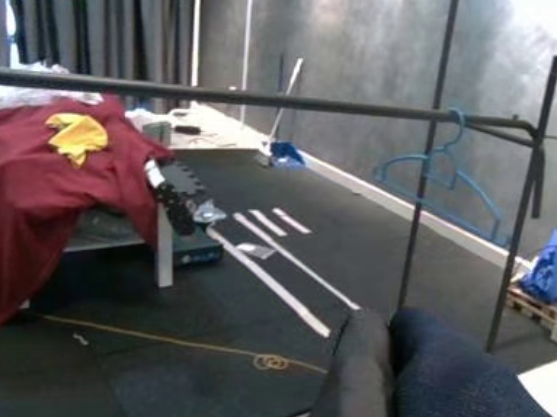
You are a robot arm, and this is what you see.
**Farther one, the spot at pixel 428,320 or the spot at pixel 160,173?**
The spot at pixel 160,173.

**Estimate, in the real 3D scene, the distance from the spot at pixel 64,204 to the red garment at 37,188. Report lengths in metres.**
Roughly 0.09 m.

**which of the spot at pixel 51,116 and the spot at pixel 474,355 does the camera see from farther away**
The spot at pixel 51,116.

